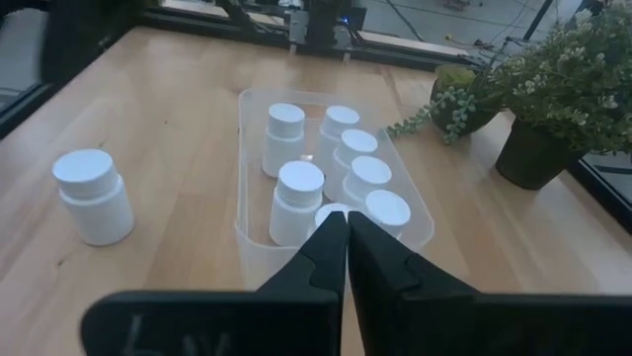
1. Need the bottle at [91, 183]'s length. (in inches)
3.0
